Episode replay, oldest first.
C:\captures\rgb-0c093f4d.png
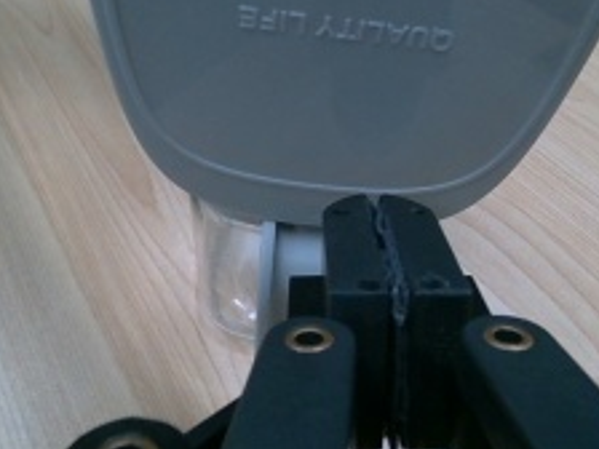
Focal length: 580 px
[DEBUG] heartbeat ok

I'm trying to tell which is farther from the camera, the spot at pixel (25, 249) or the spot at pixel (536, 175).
The spot at pixel (536, 175).
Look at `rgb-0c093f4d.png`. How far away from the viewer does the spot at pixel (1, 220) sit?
23.8 centimeters.
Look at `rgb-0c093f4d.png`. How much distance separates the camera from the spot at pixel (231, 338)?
21.1 centimeters.
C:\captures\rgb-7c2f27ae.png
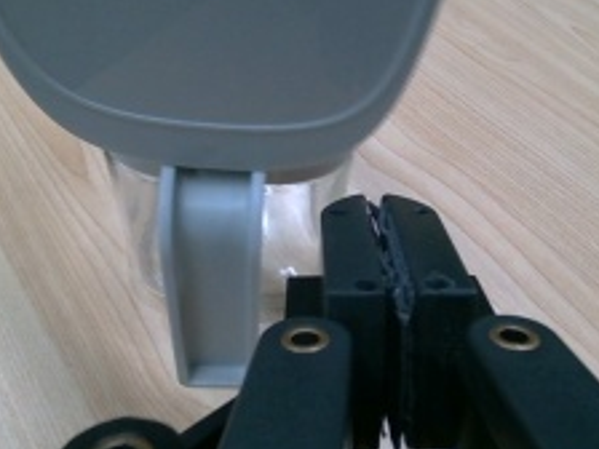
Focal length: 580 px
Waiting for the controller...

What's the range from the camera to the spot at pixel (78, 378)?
19.1 centimeters.
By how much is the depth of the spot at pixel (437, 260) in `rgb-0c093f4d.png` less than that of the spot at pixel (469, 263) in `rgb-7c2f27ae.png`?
14.4 centimeters.
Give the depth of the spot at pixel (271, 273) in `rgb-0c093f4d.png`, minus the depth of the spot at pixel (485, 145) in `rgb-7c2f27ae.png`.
-15.9 centimeters.
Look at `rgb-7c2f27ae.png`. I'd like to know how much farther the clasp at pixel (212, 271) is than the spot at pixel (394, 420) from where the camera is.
4.8 centimeters.
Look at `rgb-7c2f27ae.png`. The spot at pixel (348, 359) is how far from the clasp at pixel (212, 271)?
6.7 centimeters.
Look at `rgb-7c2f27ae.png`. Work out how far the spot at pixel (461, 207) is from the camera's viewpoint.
24.7 centimeters.
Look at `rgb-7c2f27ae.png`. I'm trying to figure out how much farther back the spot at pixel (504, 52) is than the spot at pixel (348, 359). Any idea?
25.7 centimeters.
